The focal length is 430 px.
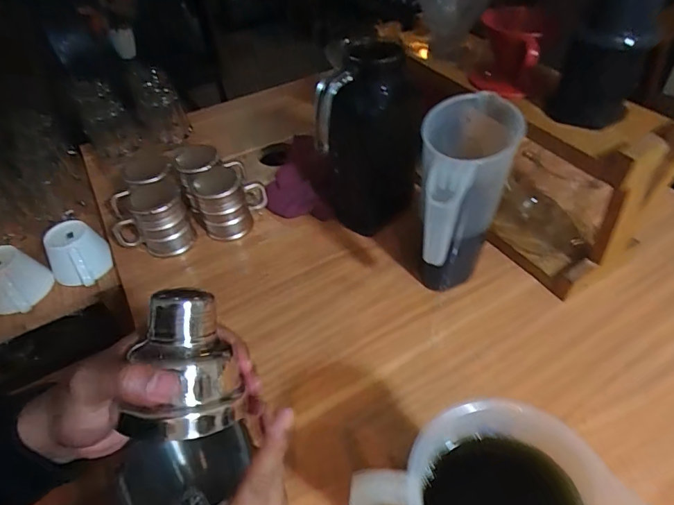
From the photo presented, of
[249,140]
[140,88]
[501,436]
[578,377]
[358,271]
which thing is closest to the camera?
[501,436]

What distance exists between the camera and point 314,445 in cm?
44.2

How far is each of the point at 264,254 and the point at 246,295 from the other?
82 mm

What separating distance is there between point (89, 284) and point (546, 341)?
2.096ft

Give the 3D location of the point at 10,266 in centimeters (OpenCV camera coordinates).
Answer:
(-45.6, 1.9, 60.1)

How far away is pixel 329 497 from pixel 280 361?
15.6cm

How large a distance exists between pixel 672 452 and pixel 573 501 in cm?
25.0

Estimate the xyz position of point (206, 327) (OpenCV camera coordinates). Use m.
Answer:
(-0.082, 0.047, 0.272)

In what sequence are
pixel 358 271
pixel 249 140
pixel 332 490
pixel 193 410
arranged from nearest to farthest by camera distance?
pixel 193 410, pixel 332 490, pixel 358 271, pixel 249 140

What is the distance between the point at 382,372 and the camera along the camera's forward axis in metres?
0.494

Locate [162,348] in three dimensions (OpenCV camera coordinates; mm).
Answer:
(-105, 58, 260)

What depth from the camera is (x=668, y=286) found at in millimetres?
560

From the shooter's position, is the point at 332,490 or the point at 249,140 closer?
the point at 332,490

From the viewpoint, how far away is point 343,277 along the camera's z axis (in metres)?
0.593

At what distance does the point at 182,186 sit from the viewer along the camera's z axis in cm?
66.4

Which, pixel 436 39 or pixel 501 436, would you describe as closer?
pixel 501 436

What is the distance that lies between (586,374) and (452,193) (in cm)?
26.7

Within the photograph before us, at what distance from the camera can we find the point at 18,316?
24.39 inches

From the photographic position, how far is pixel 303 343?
1.717 feet

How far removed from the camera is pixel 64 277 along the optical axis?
0.660m

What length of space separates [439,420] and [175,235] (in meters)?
0.470

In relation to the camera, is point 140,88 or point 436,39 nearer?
point 436,39

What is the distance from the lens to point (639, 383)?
0.469m
